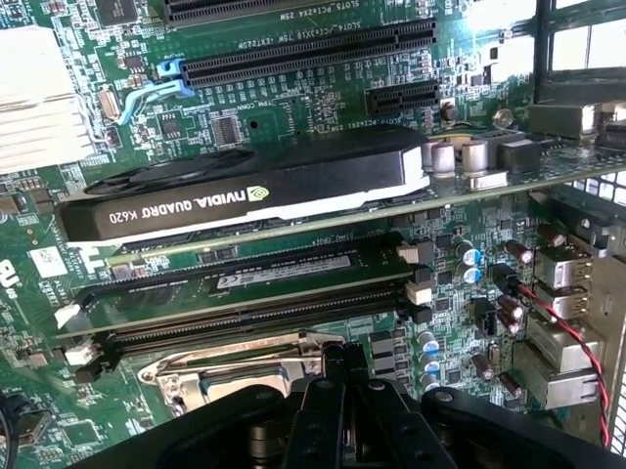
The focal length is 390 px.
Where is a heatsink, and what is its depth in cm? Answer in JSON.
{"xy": [34, 108], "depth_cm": 13.2}
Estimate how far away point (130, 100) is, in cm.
12.7
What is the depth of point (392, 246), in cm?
16.0
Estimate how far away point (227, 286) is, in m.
0.151
